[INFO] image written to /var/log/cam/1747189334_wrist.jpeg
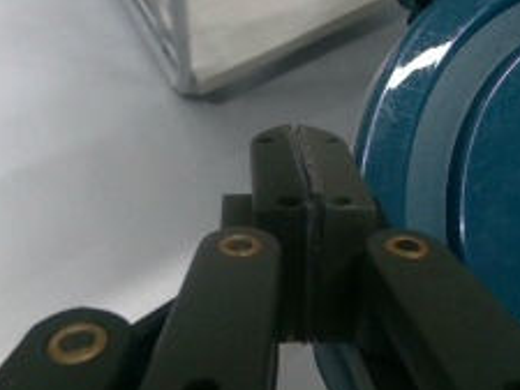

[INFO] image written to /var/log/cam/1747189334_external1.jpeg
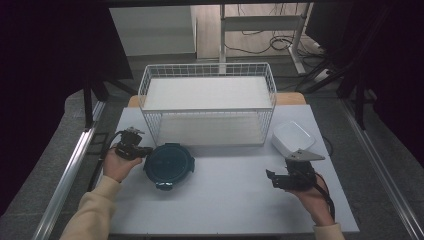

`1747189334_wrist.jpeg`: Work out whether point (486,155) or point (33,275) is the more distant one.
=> point (33,275)
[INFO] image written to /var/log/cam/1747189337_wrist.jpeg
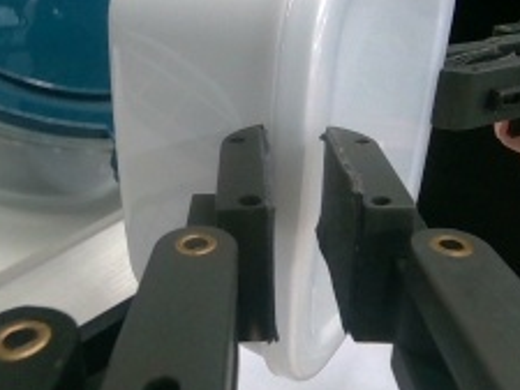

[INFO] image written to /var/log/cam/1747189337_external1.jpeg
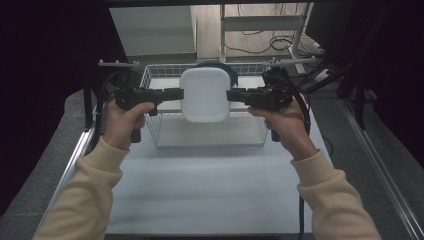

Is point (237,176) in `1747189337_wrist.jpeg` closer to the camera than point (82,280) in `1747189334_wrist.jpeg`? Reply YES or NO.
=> YES
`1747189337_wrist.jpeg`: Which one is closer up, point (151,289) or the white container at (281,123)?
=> point (151,289)
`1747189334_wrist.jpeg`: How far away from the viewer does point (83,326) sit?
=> 0.064 m
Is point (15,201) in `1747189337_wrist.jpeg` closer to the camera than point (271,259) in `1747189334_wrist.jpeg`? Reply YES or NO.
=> NO
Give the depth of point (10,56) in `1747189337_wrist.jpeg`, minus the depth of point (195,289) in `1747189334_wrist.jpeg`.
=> 0.133 m
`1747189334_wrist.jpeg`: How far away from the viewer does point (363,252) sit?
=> 0.080 m
